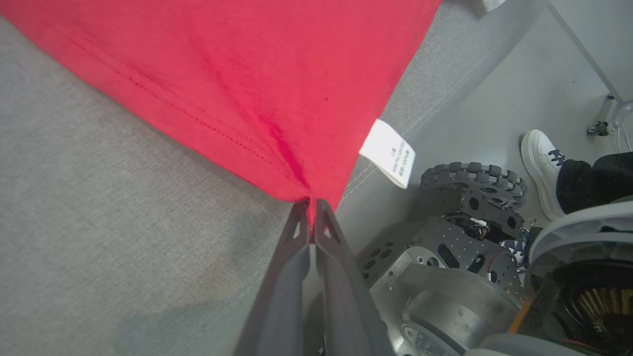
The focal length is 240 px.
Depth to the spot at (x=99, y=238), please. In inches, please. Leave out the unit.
4.8
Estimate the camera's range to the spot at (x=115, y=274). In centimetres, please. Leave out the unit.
12.3
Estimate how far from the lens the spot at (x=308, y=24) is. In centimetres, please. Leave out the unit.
15.7
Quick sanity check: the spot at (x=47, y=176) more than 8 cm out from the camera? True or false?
True
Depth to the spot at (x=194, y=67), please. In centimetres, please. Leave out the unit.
12.8
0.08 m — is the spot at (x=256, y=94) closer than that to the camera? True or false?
False
